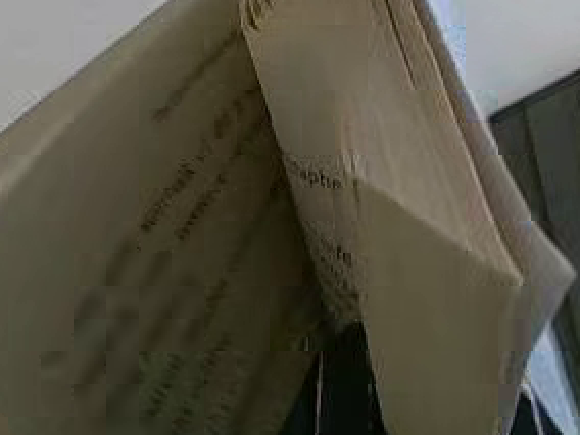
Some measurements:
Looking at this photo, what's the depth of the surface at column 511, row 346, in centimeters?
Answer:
The surface at column 511, row 346 sits about 6.6 cm away.
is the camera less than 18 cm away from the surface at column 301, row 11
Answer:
Yes.
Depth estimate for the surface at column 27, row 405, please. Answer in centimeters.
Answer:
About 9.7 cm from the camera.
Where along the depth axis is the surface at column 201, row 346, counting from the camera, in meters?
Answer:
Approximately 0.116 m.
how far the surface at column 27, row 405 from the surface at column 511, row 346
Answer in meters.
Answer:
It's about 0.058 m.
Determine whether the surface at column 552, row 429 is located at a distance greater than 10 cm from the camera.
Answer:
No.
